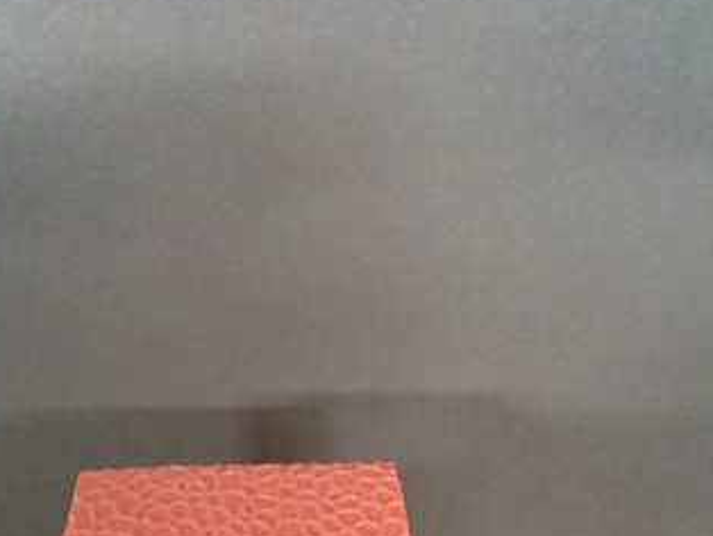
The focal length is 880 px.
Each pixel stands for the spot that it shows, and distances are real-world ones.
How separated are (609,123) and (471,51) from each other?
0.033 metres

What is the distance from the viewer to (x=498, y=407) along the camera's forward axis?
0.678 feet

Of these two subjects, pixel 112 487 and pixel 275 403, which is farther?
pixel 275 403

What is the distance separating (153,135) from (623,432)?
127 mm

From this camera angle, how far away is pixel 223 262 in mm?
200

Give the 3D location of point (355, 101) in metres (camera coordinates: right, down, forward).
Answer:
(-0.001, -0.035, 0.190)

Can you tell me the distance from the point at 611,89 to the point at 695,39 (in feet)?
0.060

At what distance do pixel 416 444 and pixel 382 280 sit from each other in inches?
1.64

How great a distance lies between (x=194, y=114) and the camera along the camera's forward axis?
0.628 feet

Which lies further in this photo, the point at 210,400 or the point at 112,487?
the point at 210,400

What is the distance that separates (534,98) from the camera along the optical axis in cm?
18.9

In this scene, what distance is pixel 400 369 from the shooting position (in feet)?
0.672

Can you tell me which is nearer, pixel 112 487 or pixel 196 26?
pixel 112 487

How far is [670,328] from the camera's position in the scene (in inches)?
7.90

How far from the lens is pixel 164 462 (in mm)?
213

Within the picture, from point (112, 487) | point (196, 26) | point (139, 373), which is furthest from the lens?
point (139, 373)

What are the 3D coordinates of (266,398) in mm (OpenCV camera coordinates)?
(-22, 31, 208)

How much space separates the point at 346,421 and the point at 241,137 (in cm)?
7.0

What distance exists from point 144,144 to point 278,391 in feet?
0.211

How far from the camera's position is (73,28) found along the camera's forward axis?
0.615ft

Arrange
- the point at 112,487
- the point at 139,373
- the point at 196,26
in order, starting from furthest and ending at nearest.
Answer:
the point at 139,373 > the point at 196,26 > the point at 112,487

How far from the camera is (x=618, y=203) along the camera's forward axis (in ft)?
0.636

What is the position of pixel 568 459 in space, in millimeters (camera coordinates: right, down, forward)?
(51, 46, 210)
